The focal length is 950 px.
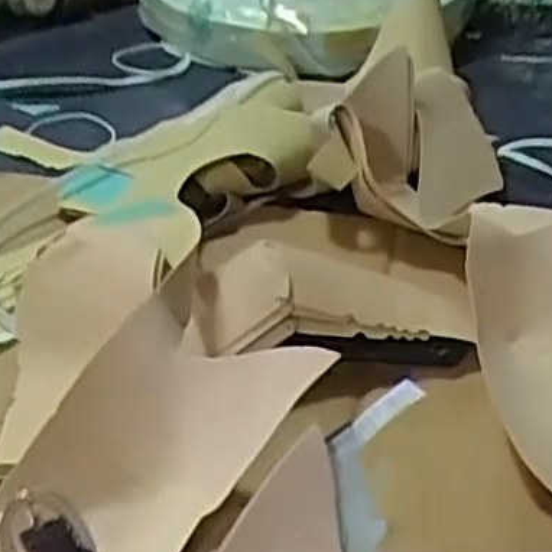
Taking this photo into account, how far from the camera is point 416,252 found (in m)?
0.451

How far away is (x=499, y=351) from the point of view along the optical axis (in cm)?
37.9

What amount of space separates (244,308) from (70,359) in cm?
6.9

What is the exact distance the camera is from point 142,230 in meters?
0.390

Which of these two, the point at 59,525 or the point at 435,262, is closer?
the point at 59,525

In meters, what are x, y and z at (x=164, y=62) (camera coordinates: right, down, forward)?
(-0.072, -0.138, 0.638)

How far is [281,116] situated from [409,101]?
6.8 centimetres

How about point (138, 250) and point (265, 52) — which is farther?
point (265, 52)

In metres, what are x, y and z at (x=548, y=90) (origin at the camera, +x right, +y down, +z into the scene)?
(0.175, -0.119, 0.613)

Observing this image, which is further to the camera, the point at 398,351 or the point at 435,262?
the point at 435,262

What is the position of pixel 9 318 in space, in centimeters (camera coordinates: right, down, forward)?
(-11.3, 1.8, 41.3)

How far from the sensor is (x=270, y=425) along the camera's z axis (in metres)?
0.324

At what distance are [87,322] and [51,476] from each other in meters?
0.066

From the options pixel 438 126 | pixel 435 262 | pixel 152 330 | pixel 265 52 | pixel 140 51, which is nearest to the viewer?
pixel 152 330

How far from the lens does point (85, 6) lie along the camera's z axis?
2.361ft

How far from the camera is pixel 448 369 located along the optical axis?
1.253 ft

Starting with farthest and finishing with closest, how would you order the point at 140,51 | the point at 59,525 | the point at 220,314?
the point at 140,51, the point at 220,314, the point at 59,525

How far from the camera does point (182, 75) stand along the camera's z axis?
0.645 m

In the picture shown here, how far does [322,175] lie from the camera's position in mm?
460

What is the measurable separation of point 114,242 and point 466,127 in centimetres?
22.3

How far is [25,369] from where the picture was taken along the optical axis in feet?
1.255

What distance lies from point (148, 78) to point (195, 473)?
356 millimetres

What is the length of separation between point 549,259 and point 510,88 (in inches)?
9.89
